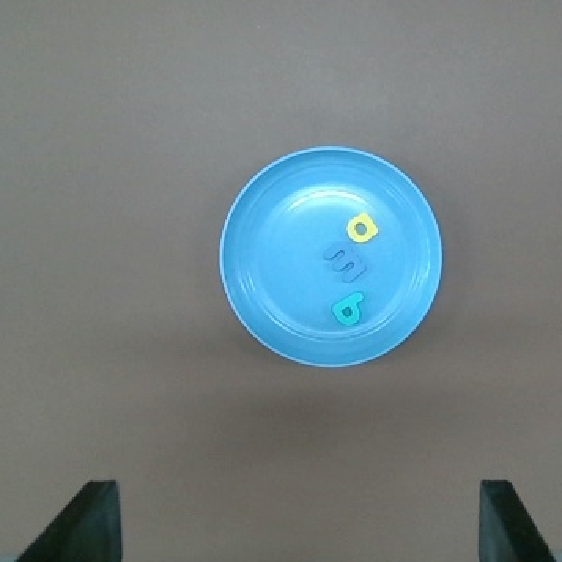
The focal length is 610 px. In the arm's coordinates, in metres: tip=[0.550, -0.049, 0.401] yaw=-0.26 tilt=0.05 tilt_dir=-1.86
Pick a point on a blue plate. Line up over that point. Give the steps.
Blue plate: pixel (329, 244)
Going straight down, the gripper lands at: (330, 270)
Error right in the picture ≈ 0.000 m
Error up in the picture ≈ 0.024 m
Picture right, in the arm's axes = (cos(yaw), sin(yaw)) = (cos(-0.26), sin(-0.26)) = (0.966, -0.257)
Picture up, in the arm's axes = (-sin(yaw), cos(yaw)) = (0.257, 0.966)
Move = error right * picture right + error up * picture up = 0.000 * (0.966, -0.257) + 0.024 * (0.257, 0.966) = (0.006, 0.023) m
Target = tip + move = (0.550, -0.049) + (0.006, 0.023) = (0.556, -0.026) m
Length of the move = sqrt(0.006^2 + 0.023^2) = 0.024 m
Already lined up (within 0.02 m)? 0.024 >= 0.02, so no
